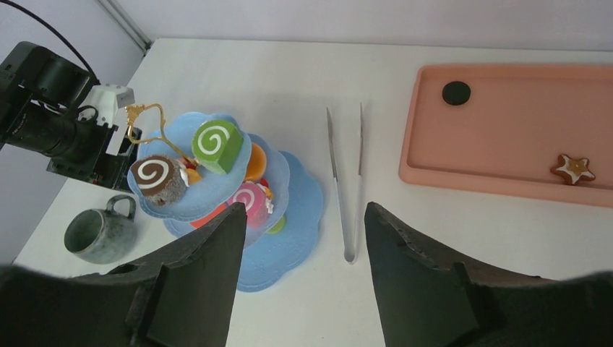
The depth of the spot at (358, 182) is 543 millimetres.
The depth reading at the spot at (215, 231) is 103 millimetres.
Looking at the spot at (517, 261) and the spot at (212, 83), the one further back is the spot at (212, 83).
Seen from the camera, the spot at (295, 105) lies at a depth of 652 millimetres.
